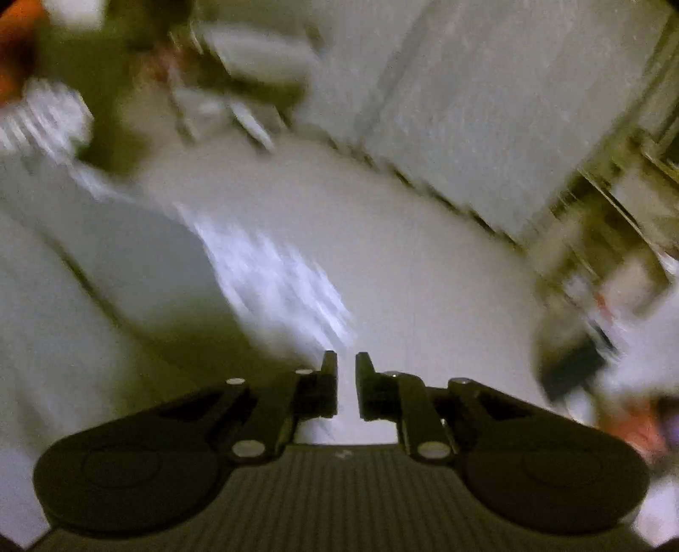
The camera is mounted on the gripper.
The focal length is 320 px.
i need the depth for the spot at (x=501, y=361)
(A) 3046 mm
(B) 1053 mm
(C) 619 mm
(D) 1791 mm

B

Of the two, the spot at (x=253, y=182) and the spot at (x=282, y=103), which one is farther back?
(A) the spot at (x=253, y=182)
(B) the spot at (x=282, y=103)

B

Say how much deeper the spot at (x=279, y=131) sits than the spot at (x=400, y=43).
(A) 210 mm
(B) 295 mm
(C) 150 mm

B

how far away is the spot at (x=200, y=80) from the camera in this shot
(A) 2250 mm
(B) 1408 mm
(C) 3596 mm

B

How far away does the spot at (x=529, y=91) sit from the point where this was shot?
(A) 1957 mm
(B) 3216 mm
(C) 1190 mm

C

Now find how far the spot at (x=279, y=131) is from the spot at (x=400, y=43).
(A) 399 mm
(B) 772 mm

B

